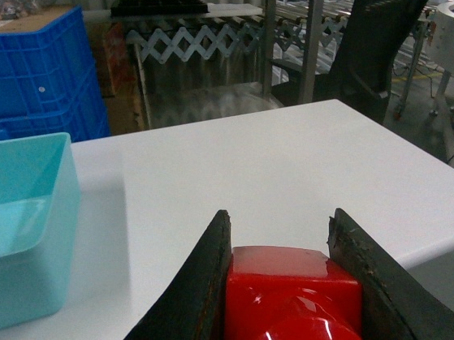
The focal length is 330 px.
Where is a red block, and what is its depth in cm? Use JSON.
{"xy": [293, 295], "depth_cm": 7.1}
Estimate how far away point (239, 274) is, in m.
0.075
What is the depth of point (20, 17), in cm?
77.9
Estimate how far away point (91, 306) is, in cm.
35.9
